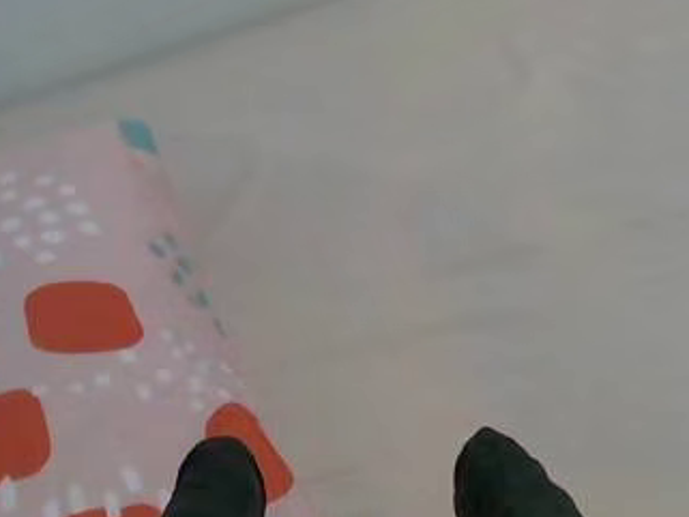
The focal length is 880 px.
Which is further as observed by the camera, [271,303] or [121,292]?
[271,303]

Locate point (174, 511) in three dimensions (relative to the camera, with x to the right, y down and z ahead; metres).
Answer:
(-0.017, 0.025, 0.084)

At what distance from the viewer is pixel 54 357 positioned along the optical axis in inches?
15.98

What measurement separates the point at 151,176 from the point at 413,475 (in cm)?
26.9

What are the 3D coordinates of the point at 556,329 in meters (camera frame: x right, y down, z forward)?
(0.143, 0.048, 0.598)

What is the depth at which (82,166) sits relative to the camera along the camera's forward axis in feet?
1.850

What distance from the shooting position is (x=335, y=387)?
570 mm

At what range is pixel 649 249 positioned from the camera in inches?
25.92

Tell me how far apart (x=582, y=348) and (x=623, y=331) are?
33 millimetres

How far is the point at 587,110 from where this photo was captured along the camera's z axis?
0.825 m

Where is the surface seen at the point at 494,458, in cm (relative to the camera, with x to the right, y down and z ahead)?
(1.6, 2.2, 9.6)

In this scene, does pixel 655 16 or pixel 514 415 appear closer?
pixel 514 415

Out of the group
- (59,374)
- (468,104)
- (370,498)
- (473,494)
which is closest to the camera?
(473,494)

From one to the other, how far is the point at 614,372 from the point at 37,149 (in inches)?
15.99

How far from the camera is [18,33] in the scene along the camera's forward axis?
0.884 meters

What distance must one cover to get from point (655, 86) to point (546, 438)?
1.482 ft

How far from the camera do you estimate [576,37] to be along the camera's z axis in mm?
929

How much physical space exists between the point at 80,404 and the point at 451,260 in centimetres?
35.1

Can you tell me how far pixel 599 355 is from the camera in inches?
22.71

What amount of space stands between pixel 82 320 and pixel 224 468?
0.352 m

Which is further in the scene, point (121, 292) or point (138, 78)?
point (138, 78)

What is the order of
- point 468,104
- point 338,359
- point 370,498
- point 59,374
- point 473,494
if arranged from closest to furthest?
point 473,494
point 59,374
point 370,498
point 338,359
point 468,104

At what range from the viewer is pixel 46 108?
0.896m
